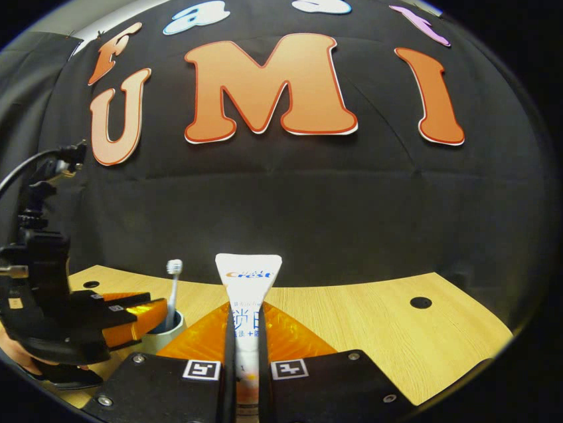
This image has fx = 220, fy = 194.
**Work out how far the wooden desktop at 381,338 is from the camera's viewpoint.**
Roughly 0.256 m

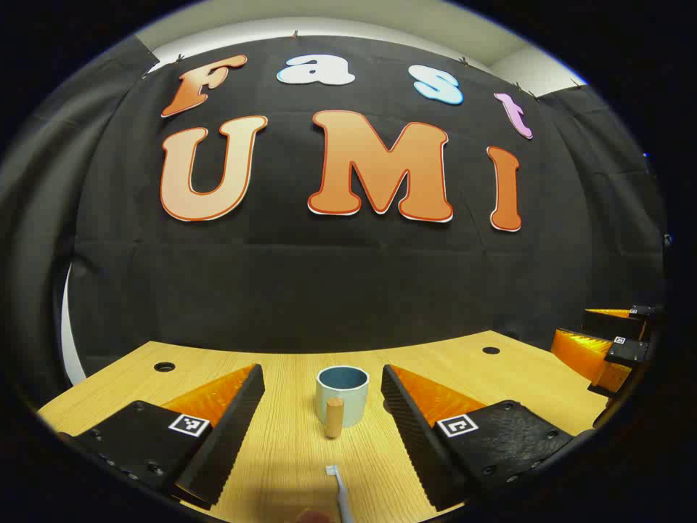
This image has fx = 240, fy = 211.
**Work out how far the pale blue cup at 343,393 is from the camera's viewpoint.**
Roughly 0.278 m

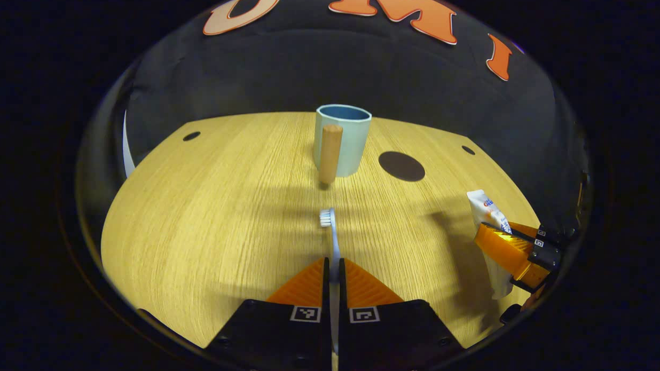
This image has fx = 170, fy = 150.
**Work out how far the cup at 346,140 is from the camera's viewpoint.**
Roughly 0.219 m

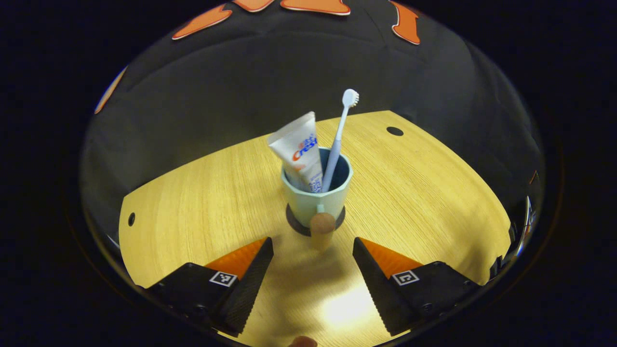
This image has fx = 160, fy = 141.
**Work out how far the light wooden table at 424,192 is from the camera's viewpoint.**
Roughly 0.234 m

